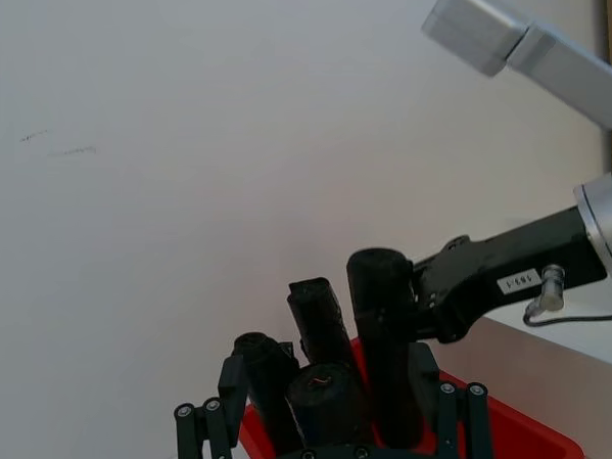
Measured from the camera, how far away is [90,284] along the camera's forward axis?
1.301ft

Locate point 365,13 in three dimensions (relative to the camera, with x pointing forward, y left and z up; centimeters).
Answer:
(49.7, -7.4, 26.8)

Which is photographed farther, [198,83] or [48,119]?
[198,83]

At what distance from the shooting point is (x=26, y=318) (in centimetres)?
37.4

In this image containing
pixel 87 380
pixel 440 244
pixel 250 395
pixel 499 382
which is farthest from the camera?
pixel 440 244

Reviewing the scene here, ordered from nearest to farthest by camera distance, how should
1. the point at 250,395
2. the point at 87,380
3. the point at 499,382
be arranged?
the point at 250,395 → the point at 499,382 → the point at 87,380

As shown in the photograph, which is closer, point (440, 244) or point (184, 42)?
point (184, 42)

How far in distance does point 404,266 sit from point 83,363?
0.34 meters

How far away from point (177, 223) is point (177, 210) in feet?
0.05

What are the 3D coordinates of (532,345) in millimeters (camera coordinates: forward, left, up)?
(316, -181, -92)

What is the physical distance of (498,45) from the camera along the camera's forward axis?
0.17m

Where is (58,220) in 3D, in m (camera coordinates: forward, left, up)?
(0.379, 0.233, 0.009)

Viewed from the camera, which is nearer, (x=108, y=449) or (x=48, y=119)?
(x=48, y=119)

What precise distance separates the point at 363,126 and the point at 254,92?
148 mm

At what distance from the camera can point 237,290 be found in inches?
18.33

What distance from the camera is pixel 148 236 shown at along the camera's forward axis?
1.368ft

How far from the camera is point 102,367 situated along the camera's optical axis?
1.339 ft

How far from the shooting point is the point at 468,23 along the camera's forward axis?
17.4cm

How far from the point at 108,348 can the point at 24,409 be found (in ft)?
0.29

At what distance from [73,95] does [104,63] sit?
0.04m

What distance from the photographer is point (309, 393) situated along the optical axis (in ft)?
0.80

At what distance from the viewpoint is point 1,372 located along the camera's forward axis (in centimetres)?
37.0
